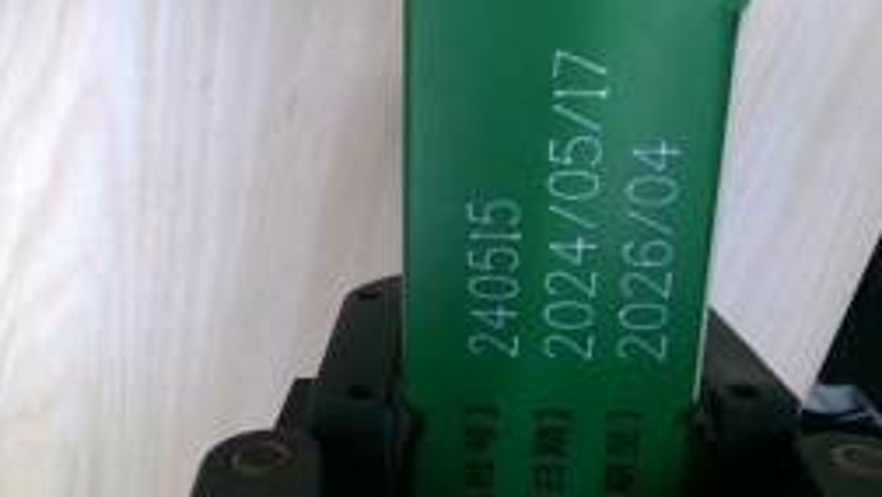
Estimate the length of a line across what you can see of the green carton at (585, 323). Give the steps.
Actual span ≈ 2.9 cm
Opposite edges: (407, 320), (698, 325)
Span in the image = √((698 - 407)² + (325 - 320)²) = 291 px
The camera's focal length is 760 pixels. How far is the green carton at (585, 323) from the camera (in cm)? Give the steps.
Depth = focal length · actual span / span in the image = 760 · 2.9 / 291 = 7.6 cm
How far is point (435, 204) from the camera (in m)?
0.073
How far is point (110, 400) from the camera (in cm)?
25.6
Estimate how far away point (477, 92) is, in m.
0.069
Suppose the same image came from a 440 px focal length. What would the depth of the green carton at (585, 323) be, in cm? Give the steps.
Depth = focal length · actual span / span in the image = 440 · 2.9 / 291 = 4.4 cm
